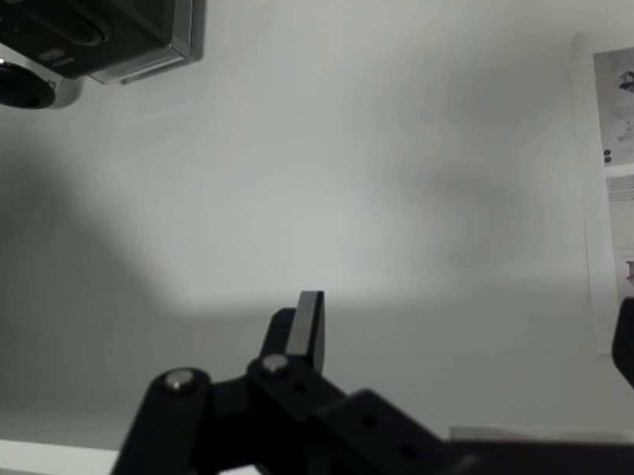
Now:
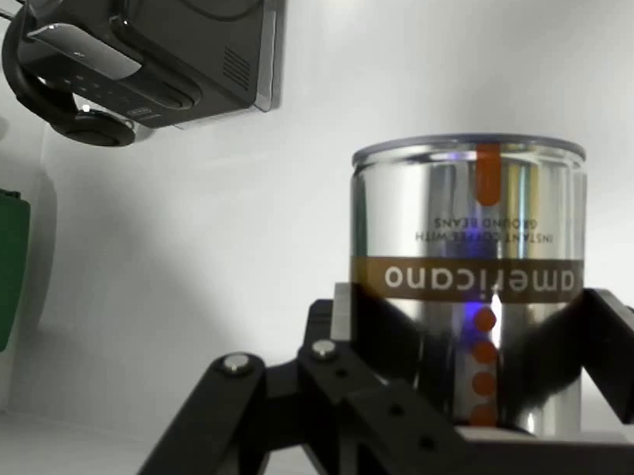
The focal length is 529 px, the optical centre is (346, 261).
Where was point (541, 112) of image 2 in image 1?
[450, 34]
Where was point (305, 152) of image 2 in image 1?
[228, 98]
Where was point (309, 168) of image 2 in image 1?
[232, 113]
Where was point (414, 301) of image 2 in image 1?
out of view
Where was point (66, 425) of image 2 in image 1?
out of view
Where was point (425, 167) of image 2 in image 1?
moved
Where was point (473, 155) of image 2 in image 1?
moved
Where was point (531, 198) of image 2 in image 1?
out of view
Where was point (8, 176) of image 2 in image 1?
out of view
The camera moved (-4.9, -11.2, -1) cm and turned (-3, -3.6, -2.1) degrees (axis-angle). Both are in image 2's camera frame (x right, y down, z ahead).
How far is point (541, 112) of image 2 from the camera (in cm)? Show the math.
Match in image 1: (450, 34)
Lens distortion: small
With the camera's turn undone = (450, 34) rotated by (3, 3.6, 2.1) degrees = (497, 1)
Parallax in y = 1 - 112 = -111 px
Pixels from centre = 1 - 261 = -260 px
Depth = (focal length * move down - pixels from centre * move ahead) / parallax = (529 * (-11.2) - (-260) * (-1)) / (-111) = (-5924.8 - 260) / (-111) = -6184.8 / (-111) = 55.7 cm
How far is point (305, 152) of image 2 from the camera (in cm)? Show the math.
Match in image 1: (228, 98)
Lens distortion: small
With the camera's turn undone = (228, 98) rotated by (3, 3.6, 2.1) degrees = (267, 66)
Parallax in y = 66 - 152 = -86 px
Pixels from centre = 66 - 261 = -195 px
Depth = (focal length * move down - pixels from centre * move ahead) / parallax = (529 * (-11.2) - (-195) * (-1)) / (-86) = (-5924.8 - 195) / (-86) = -6119.8 / (-86) = 71.2 cm
